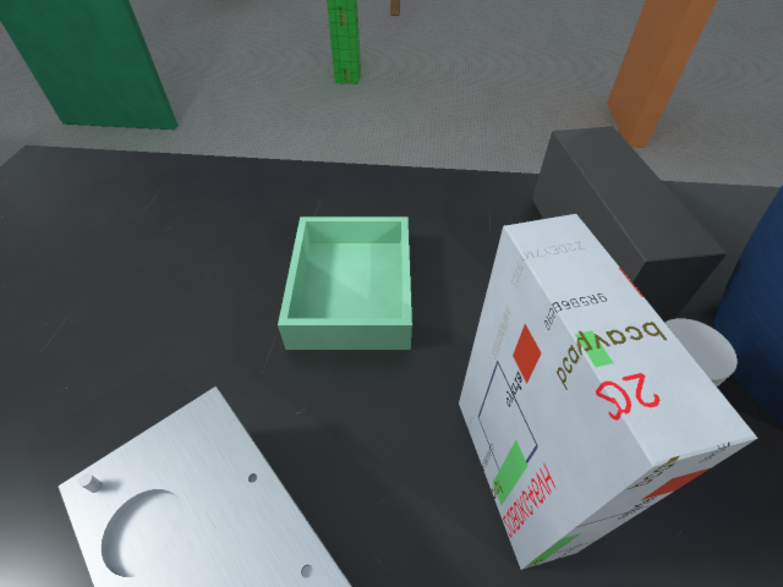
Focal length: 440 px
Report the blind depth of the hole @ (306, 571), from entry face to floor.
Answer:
around 3 mm
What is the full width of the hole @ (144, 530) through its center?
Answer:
around 35 mm
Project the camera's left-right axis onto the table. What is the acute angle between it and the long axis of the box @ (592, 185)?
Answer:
around 83°
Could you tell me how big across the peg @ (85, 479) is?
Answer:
around 6 mm
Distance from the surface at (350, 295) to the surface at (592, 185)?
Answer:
around 209 mm
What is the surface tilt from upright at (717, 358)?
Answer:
around 90°
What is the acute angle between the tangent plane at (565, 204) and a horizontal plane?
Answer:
around 90°
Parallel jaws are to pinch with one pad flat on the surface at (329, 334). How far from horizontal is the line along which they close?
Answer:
around 0°
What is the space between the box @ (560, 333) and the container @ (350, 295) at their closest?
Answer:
around 55 mm
